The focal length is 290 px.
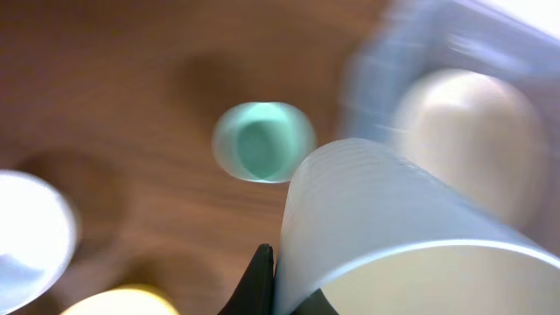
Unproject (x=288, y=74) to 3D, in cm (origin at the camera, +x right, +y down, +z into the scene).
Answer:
(1.0, -11.1, 37.9)

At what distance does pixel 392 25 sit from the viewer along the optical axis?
0.43 meters

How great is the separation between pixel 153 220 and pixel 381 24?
0.41m

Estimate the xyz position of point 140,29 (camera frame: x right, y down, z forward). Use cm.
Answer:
(-16.7, -15.3, 33.5)

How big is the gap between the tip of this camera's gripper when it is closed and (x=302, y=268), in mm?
28

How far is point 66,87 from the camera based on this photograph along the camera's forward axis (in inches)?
12.16

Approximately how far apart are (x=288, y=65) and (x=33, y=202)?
12.90 inches

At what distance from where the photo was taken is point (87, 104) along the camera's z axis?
31.3cm

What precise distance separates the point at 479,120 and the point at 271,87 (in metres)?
0.35

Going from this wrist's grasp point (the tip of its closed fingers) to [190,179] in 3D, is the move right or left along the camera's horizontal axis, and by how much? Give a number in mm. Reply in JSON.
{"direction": "left", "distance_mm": 105}

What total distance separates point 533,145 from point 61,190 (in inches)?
27.40

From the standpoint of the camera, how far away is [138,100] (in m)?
0.33

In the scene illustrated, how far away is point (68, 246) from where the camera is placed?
0.29m

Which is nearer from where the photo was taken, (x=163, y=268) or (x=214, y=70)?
(x=163, y=268)

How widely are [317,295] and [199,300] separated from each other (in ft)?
1.02

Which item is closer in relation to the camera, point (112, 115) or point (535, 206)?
point (112, 115)

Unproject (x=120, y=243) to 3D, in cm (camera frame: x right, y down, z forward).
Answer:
(-17.5, 9.4, 30.9)

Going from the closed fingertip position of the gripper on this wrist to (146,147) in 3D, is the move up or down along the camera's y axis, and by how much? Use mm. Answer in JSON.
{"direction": "up", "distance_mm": 46}

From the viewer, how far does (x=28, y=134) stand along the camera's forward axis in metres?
0.30

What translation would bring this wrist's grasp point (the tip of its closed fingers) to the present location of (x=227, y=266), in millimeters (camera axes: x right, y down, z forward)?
(-62, 94, 241)

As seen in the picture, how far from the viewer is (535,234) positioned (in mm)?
466

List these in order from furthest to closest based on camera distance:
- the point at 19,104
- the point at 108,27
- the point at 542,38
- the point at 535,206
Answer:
1. the point at 542,38
2. the point at 535,206
3. the point at 108,27
4. the point at 19,104

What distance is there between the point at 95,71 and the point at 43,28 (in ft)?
0.22

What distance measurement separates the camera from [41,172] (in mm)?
295

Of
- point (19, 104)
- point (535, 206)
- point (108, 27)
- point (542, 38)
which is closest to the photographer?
point (19, 104)

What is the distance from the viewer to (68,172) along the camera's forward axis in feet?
0.99

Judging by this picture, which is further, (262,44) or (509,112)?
(509,112)
